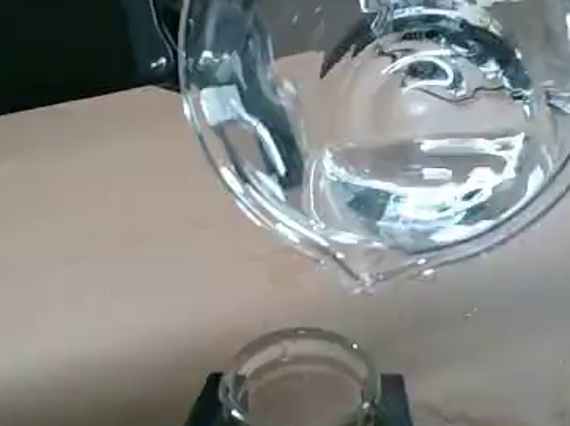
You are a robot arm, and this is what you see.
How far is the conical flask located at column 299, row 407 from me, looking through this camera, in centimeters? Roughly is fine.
about 17 cm

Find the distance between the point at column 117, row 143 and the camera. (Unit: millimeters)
about 934 mm

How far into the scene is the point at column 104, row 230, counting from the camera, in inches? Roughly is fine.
about 26 in

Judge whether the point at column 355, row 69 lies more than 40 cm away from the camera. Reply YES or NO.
NO

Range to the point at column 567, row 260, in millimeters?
about 448 mm

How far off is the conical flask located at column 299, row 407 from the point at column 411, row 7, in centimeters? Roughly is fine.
about 14 cm

